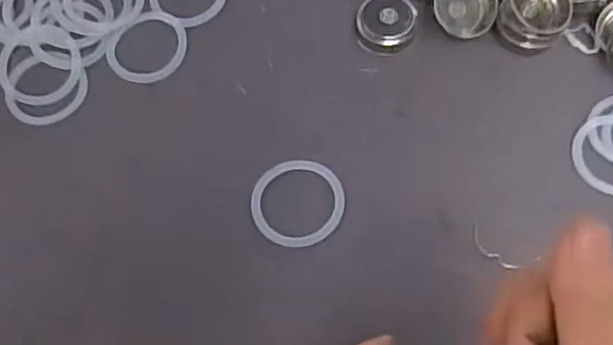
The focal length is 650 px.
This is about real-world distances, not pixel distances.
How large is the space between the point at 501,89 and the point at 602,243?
27.7 centimetres

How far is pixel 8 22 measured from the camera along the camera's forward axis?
473 mm

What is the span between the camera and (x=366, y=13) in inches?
18.28

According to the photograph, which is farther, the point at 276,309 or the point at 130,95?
the point at 130,95

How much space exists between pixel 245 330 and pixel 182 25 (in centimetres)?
22.6

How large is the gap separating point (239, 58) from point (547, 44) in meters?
0.21

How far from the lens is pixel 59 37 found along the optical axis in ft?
1.53

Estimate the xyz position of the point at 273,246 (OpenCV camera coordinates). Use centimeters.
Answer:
(-2.1, 4.5, 39.1)

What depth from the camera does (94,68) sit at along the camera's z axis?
46.1cm

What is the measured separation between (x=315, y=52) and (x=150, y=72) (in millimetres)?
117

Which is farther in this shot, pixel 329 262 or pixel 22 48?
pixel 22 48

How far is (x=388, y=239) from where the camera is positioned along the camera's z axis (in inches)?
16.01

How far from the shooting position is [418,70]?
0.46 meters

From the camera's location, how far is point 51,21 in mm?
473

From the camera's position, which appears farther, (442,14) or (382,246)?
(442,14)

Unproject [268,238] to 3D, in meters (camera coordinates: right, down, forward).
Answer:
(-0.023, 0.040, 0.393)

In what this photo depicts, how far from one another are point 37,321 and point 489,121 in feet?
1.03

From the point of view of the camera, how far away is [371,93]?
449 millimetres

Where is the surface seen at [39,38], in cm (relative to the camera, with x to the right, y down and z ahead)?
(-19.4, -9.7, 46.7)

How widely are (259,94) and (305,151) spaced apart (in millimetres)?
54

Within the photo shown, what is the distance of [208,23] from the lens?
0.47m
